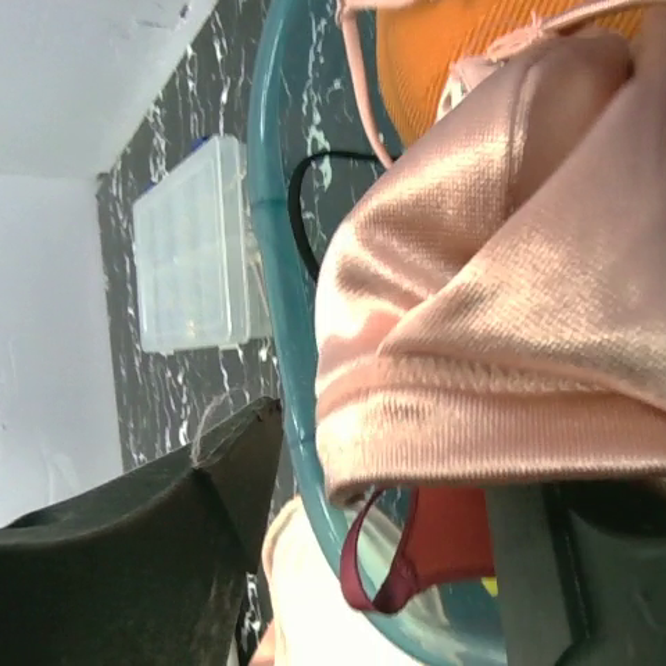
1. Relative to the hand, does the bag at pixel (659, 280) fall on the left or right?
Right
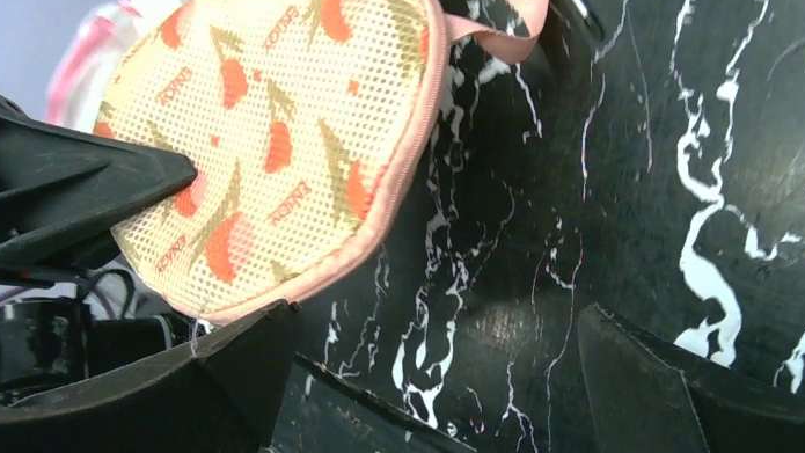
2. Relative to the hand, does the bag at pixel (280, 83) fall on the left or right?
Left
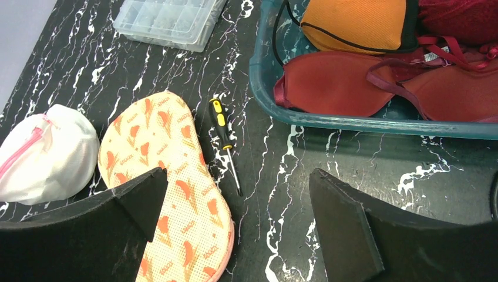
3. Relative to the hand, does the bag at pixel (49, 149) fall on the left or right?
Left
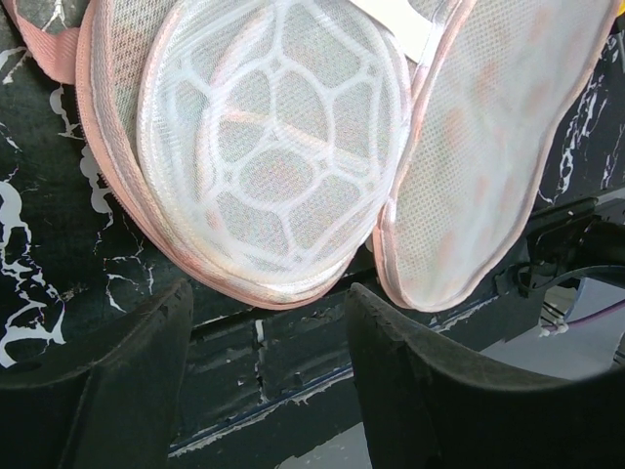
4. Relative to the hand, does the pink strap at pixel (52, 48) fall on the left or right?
Left
